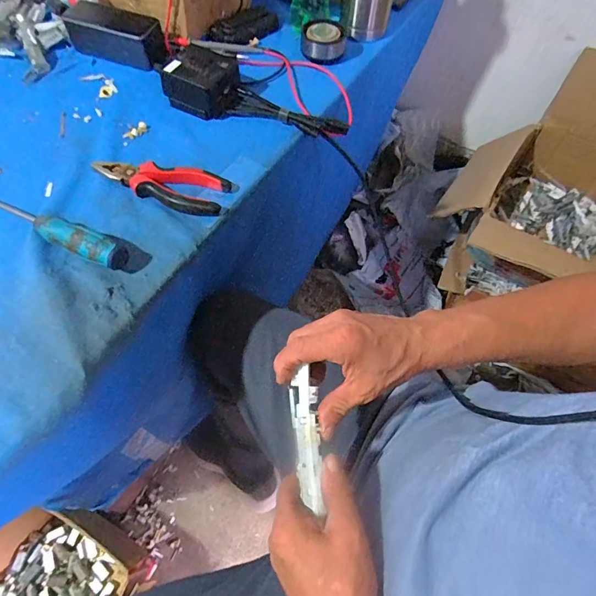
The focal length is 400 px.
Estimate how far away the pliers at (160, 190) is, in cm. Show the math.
Opposite edges: (91, 164), (221, 208)
True span across the line of sight ~ 15.7 cm
Span in the image = sqrt((221 - 91)**2 + (208 - 164)**2) = 137 px
Depth = focal length * true span / span in the image = 400 * 15.7 / 137 = 45.8 cm
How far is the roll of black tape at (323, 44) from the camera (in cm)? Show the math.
Opposite edges: (300, 41), (346, 41)
True span across the line of sight ~ 6.9 cm
Span in the image = 346 - 300 = 46 px
Depth = focal length * true span / span in the image = 400 * 6.9 / 46 = 60.0 cm
